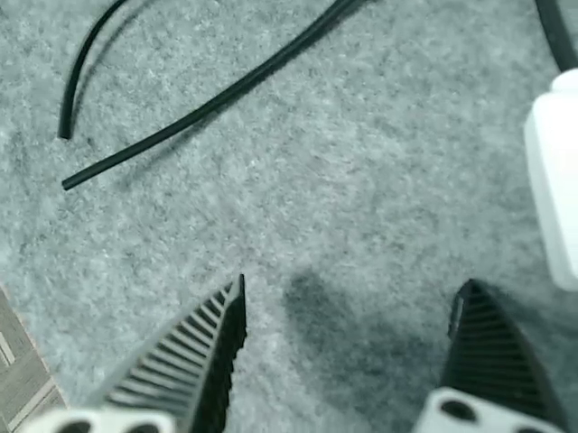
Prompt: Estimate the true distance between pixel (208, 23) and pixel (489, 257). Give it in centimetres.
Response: They're about 14.6 centimetres apart.

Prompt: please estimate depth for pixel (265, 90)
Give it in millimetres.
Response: Depth: 168 millimetres.

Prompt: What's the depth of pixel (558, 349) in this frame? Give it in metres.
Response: 0.138 metres, roughly.

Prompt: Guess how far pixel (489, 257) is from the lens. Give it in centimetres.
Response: I'd estimate 14.4 centimetres.

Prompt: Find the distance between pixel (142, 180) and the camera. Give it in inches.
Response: I'd estimate 7.5 inches.

